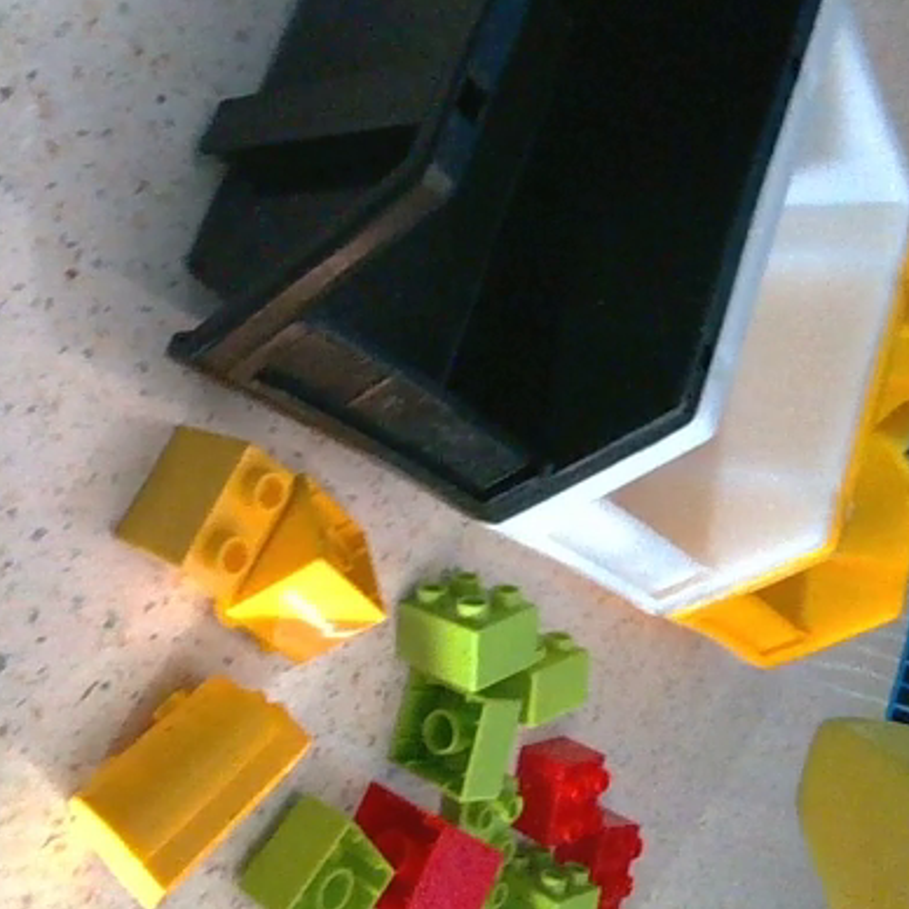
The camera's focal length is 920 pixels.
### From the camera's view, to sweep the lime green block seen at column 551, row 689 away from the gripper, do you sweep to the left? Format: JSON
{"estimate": "no"}

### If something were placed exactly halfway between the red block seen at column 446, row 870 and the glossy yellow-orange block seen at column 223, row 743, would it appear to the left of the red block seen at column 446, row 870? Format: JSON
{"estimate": "yes"}

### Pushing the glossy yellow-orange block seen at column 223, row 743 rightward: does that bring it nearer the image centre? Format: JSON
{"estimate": "yes"}

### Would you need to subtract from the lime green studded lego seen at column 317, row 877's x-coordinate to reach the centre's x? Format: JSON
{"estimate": "no"}

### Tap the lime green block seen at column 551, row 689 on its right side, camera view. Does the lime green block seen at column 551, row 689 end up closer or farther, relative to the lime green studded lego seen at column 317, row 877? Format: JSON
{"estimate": "closer"}

